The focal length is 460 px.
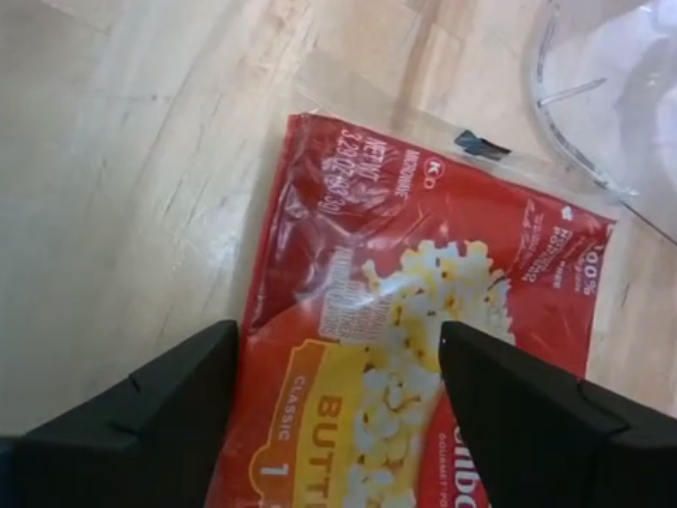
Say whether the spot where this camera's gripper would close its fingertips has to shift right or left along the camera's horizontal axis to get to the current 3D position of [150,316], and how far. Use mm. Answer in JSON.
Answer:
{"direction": "left", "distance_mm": 39}

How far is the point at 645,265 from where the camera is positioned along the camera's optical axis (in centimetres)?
15.9

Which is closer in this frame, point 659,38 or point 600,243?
point 600,243

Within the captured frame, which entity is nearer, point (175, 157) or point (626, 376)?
point (175, 157)

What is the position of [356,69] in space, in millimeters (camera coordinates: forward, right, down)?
(108, 4, -43)

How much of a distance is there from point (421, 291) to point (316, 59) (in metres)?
0.06

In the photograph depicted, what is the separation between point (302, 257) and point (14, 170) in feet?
0.18

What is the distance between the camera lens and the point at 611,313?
6.00 inches

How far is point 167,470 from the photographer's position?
63 mm

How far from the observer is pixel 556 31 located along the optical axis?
5.36 inches

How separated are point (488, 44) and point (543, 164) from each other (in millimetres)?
37

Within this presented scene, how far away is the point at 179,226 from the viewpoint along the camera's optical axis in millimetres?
92

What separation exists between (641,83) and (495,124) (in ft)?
0.21

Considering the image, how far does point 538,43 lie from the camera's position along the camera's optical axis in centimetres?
13.3

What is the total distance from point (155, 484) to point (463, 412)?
0.06m

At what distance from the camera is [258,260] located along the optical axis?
0.09 meters

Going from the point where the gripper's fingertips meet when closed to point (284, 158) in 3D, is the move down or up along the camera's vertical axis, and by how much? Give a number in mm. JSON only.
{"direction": "up", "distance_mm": 40}

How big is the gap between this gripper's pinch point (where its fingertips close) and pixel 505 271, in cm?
4.3

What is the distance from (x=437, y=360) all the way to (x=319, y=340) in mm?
30

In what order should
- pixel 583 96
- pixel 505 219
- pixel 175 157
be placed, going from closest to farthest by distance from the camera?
pixel 175 157 → pixel 505 219 → pixel 583 96

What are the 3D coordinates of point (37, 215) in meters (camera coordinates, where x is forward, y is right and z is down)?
(0.080, -0.056, -0.007)

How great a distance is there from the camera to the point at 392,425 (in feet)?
0.34

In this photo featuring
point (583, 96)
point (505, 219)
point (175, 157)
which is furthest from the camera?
point (583, 96)

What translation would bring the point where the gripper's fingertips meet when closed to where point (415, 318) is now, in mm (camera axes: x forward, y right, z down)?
(-6, 16, -6)

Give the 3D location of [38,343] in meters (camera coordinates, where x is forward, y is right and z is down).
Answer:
(0.081, -0.056, 0.017)

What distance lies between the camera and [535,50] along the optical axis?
0.436 ft
